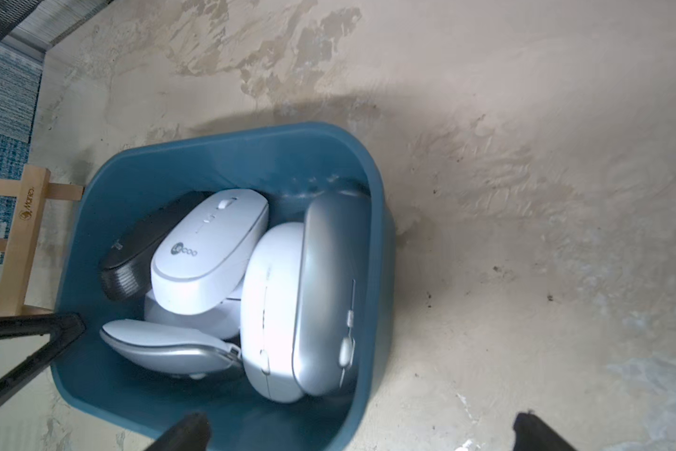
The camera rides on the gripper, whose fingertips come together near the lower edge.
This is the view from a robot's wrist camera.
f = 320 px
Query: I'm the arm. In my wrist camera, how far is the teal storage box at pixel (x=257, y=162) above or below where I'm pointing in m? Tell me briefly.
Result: Estimate: 0.044 metres up.
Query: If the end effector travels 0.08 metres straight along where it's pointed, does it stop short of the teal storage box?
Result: yes
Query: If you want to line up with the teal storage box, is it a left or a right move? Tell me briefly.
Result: I'd say left.
